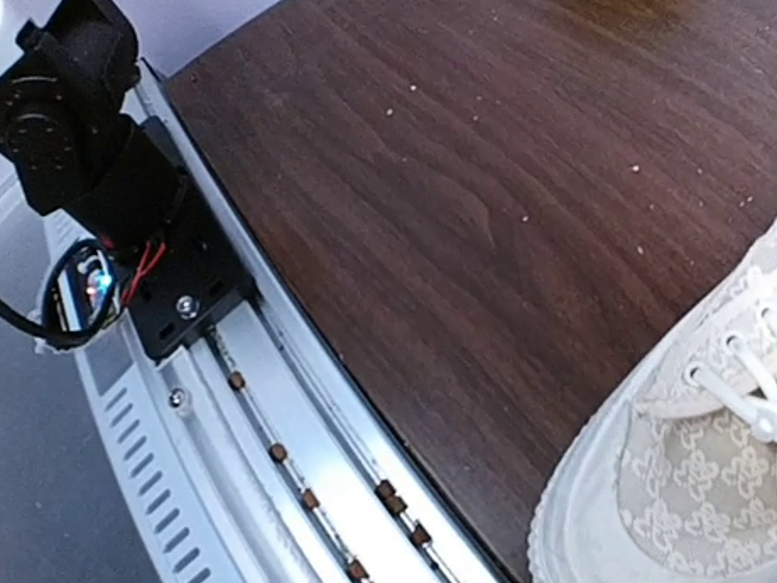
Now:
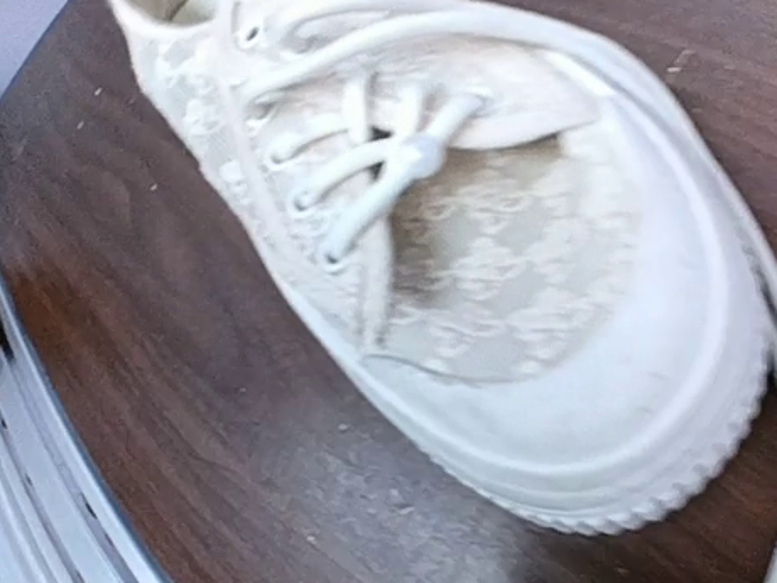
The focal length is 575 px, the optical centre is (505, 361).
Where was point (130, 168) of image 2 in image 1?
[486, 186]
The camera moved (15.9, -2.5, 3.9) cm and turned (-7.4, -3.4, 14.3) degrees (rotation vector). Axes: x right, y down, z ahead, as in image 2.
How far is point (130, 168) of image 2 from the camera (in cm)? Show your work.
Same point in image 1: (486, 186)
Lens distortion: too large to triangulate
Depth: about 22.2 cm
